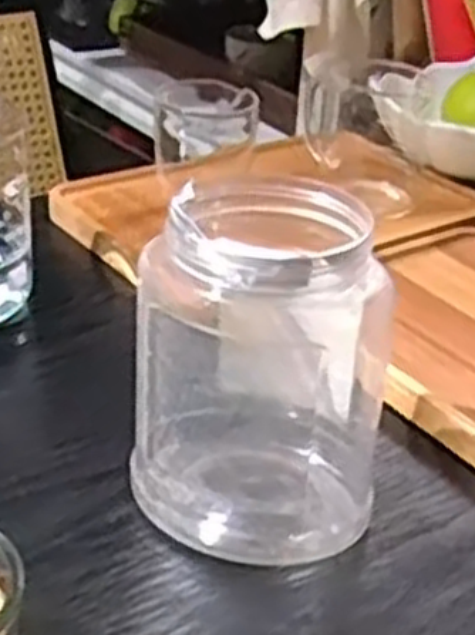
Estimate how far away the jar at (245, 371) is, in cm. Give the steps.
Edge pixels: (270, 177), (255, 564)
True size ≈ 17.8 cm
Apparent size = √((270 - 255)² + (564 - 177)²) = 387 px
Focal length ≈ 1040 px
Distance from the camera = focal length × true size / apparent size = 1040 × 17.8 / 387 = 47.8 cm
